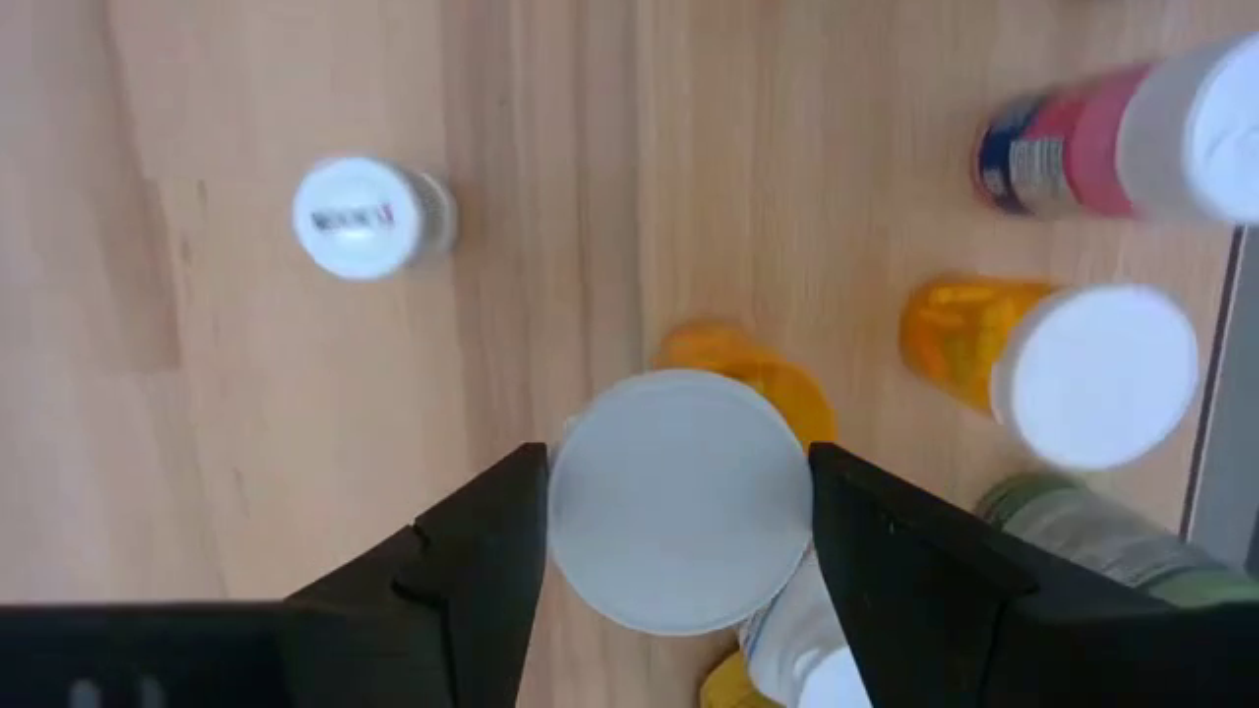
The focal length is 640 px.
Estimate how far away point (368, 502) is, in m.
0.267
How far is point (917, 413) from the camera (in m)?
0.217
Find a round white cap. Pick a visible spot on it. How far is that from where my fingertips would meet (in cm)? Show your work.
Where the fingertips would meet: at (687, 465), depth ≈ 10.9 cm
Round white cap: at (368, 215), depth ≈ 17.7 cm
Ahead = object depth - fingertip depth = 17.7 - 10.9 = 6.8 cm
Right of the fingertips ≈ -8.2 cm
Down from the fingertips ≈ -5.8 cm
Distance = sqrt(ahead^2 + right^2 + down^2) = sqrt(6.8^2 + (-8.2)^2 + (-5.8)^2) = 12.1 cm
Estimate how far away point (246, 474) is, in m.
0.263
